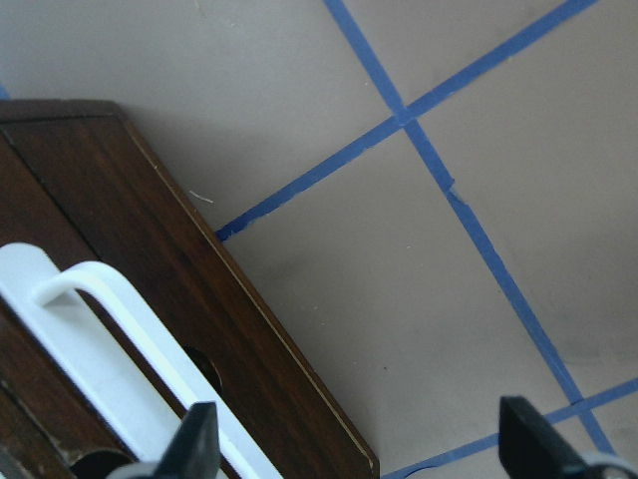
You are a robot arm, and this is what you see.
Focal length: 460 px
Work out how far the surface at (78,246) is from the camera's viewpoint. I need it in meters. 0.224 m
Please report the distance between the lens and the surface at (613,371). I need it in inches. 12.7 in
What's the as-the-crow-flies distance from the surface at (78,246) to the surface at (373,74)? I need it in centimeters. 19.9 cm
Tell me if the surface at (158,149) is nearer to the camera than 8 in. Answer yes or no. No
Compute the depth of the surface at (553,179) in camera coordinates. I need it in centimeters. 29.4 cm
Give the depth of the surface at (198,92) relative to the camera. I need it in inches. 12.5 in
